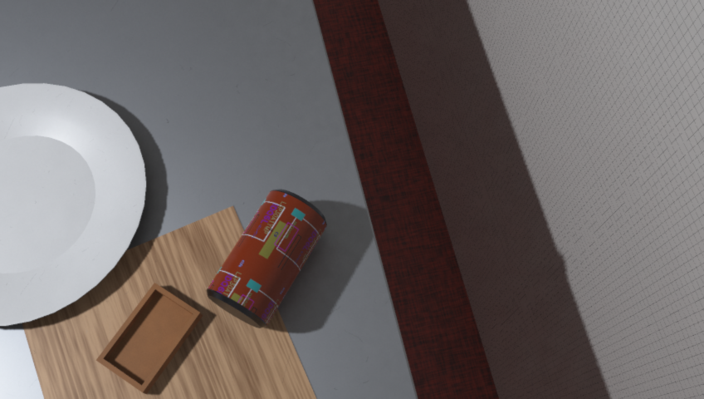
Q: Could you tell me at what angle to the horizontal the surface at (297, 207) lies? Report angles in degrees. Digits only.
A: 11
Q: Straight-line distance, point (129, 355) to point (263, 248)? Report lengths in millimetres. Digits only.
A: 169
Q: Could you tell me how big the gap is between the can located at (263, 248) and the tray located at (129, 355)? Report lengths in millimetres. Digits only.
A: 17
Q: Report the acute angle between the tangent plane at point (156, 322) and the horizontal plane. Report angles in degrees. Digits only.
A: 0
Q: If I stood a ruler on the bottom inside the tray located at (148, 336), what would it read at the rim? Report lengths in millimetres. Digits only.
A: 9
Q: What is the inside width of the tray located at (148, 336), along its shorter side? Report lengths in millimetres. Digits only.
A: 46
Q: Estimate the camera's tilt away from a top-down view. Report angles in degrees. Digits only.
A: 22
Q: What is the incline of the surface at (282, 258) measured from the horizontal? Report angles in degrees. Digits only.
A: 36
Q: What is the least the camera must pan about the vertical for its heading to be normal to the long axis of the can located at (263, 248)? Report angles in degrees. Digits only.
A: 61
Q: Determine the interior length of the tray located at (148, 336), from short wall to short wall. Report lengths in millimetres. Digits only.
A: 79
